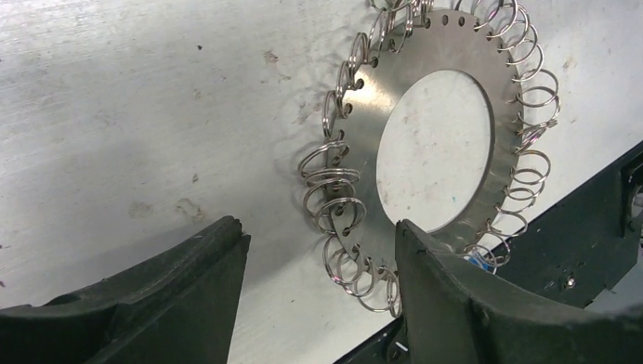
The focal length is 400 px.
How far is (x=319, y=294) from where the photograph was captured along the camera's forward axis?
0.618 ft

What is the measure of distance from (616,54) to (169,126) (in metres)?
0.311

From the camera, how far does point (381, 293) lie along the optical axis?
211 mm

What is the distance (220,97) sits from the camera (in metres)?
0.142

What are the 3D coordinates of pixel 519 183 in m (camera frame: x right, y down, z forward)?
(0.129, 0.001, 0.256)

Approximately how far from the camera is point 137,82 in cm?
12.7

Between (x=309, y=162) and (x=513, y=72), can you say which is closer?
(x=309, y=162)

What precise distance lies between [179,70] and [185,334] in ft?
0.275

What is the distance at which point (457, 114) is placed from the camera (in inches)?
8.21

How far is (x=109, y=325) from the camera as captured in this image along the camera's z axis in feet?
0.206

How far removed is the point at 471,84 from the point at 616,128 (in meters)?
0.186

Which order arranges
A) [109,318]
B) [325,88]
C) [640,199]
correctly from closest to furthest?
[109,318], [325,88], [640,199]

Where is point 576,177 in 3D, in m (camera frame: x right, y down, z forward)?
(0.191, -0.003, 0.294)

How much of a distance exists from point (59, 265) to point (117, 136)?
0.147 feet

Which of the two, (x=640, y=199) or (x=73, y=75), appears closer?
(x=73, y=75)

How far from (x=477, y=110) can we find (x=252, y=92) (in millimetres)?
130

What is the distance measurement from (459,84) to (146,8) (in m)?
0.148

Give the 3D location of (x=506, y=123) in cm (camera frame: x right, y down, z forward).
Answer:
(10.9, -3.5, 23.2)

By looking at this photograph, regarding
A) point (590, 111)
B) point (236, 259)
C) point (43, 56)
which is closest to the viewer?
point (43, 56)

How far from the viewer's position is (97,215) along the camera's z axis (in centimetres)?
13.0

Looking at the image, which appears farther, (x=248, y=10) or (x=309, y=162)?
(x=309, y=162)

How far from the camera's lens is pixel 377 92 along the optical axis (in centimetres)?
17.8

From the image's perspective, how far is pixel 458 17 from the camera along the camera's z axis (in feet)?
0.629
